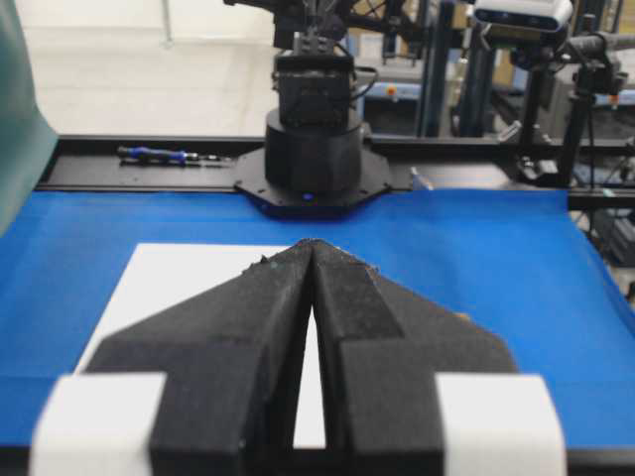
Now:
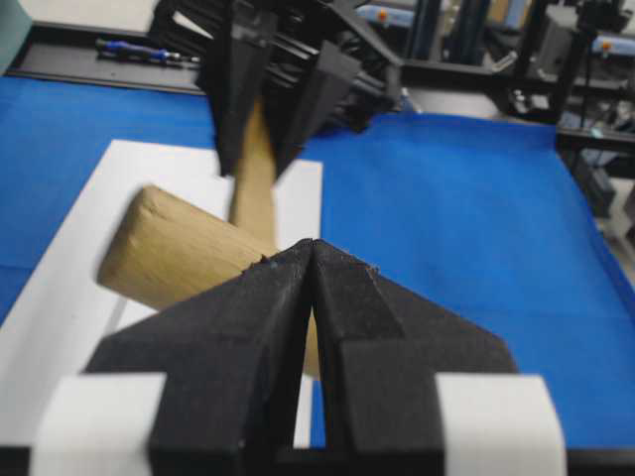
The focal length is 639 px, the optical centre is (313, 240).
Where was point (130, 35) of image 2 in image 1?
[150, 140]
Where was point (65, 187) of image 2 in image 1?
[96, 294]
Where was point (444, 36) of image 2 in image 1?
[451, 106]
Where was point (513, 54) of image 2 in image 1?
[517, 122]
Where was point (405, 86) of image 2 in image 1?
[414, 165]
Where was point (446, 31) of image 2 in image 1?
[454, 101]
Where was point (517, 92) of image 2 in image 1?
[525, 159]
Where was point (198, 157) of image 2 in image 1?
[220, 253]
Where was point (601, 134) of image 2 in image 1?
[613, 193]
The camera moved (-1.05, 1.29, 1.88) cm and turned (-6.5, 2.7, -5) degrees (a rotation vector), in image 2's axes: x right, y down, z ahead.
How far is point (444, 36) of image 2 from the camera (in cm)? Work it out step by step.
Match in image 1: (451, 106)
Lens distortion: small
Corrected for the turn = (451, 106) rotated by (6.5, -2.7, 5) degrees = (438, 42)
Shift in x = 438 − 444 = -6 px, too small to triangulate
Depth by eye ≈ 221.6 cm
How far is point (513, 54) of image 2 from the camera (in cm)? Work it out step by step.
Match in image 1: (517, 122)
Lens distortion: small
Corrected for the turn = (517, 122) rotated by (6.5, -2.7, 5) degrees = (502, 65)
Shift in x = 502 − 513 = -11 px
Pixels from centre = 502 − 313 = 189 px
Depth = (focal length × move right − pixels from centre × move ahead) / shift = (639 × (-1.05) − 189 × 1.88) / (-11) = (-670.95 − 355.32) / (-11) = -1026.27 / (-11) = 93.3 cm
